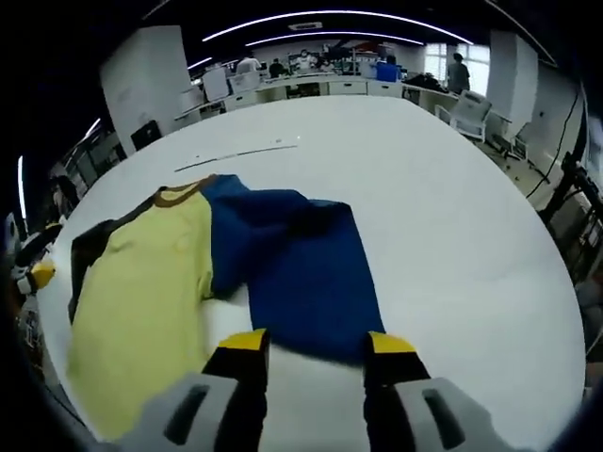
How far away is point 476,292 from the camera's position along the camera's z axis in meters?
0.13

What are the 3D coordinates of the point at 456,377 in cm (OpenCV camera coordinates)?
(10.5, 10.0, 9.0)

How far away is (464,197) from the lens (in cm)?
21.0

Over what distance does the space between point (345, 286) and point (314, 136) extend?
332mm

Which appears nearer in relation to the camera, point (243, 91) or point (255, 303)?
point (255, 303)

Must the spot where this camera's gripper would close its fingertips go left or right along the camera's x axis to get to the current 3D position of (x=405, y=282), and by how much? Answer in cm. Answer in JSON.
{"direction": "right", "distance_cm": 6.5}

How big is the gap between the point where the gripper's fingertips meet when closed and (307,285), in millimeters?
32

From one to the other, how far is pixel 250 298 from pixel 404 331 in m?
0.12

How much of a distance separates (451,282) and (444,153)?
0.941 feet

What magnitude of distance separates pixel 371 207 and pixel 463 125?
220.9 cm

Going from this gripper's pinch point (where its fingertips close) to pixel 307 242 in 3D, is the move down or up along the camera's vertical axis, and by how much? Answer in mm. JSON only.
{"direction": "up", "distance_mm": 54}

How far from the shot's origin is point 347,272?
0.15 metres

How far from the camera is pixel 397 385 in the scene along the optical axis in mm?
53

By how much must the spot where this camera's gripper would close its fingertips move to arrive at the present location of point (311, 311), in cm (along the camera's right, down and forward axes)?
(-1.2, -0.6, 0.5)

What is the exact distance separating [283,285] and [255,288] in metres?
0.02

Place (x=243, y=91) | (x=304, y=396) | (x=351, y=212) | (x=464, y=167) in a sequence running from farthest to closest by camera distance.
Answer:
(x=243, y=91) > (x=464, y=167) > (x=351, y=212) > (x=304, y=396)

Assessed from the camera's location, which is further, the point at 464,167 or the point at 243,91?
the point at 243,91

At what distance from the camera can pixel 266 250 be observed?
0.547 feet

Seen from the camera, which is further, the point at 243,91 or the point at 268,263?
the point at 243,91

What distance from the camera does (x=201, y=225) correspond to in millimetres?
206

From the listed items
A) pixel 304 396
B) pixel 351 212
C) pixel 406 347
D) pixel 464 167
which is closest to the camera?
pixel 406 347

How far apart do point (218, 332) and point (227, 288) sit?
39mm

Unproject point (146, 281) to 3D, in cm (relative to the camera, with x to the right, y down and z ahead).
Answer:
(-18.9, 4.6, 16.4)

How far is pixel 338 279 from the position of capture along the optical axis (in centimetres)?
14.8

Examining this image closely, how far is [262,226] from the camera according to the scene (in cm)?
17.3

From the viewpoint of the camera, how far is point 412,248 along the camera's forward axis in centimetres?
16.9

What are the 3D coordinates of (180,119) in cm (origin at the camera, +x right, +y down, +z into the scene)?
(-175.1, -161.8, 183.0)
